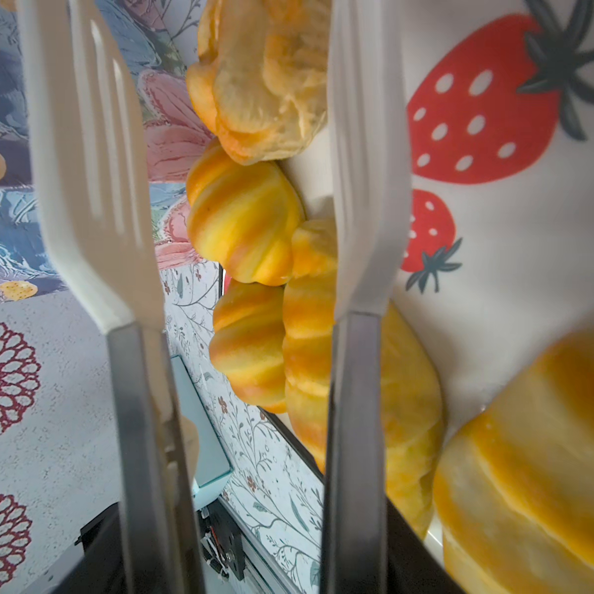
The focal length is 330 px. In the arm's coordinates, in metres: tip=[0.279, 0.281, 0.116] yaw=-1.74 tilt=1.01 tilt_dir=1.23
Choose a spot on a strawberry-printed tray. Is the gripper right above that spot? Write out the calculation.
Strawberry-printed tray: at (574, 122)
Spot straight below the gripper: (396, 398)
Gap right in the image ≈ 0.024 m
Gap up in the image ≈ 0.090 m
Image right, in the arm's axes = (cos(yaw), sin(yaw)) = (cos(-1.74), sin(-1.74)) = (-0.168, -0.986)
Image up, in the arm's axes = (-sin(yaw), cos(yaw)) = (0.986, -0.168)
Move = gap right × image right + gap up × image up = 0.024 × (-0.168, -0.986) + 0.090 × (0.986, -0.168) = (0.085, -0.039) m
Goal = tip + move = (0.279, 0.281) + (0.085, -0.039) = (0.364, 0.242) m
Length of the move = √(0.085² + (-0.039)²) = 0.094 m
Lined up (within 0.02 m)? 0.094 ≥ 0.02, so no
